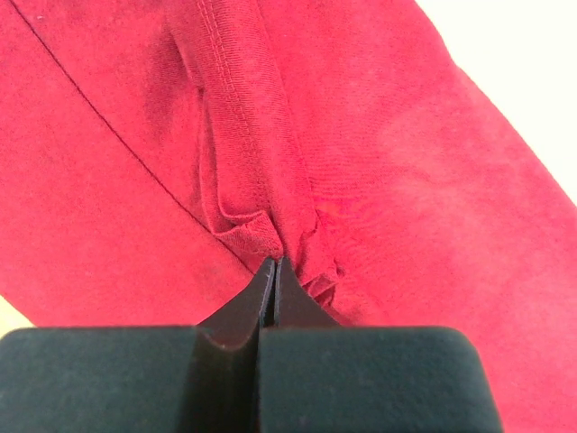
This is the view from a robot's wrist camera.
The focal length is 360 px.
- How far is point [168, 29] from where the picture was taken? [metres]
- Roughly 0.147 m.
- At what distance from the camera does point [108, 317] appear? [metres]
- It's 0.171 m away.
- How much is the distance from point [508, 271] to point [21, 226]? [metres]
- Roughly 0.229 m in a straight line.
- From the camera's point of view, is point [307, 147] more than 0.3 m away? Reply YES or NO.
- NO
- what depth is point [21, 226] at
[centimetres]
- About 16.2 cm.
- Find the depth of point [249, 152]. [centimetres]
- Approximately 14.6 cm.
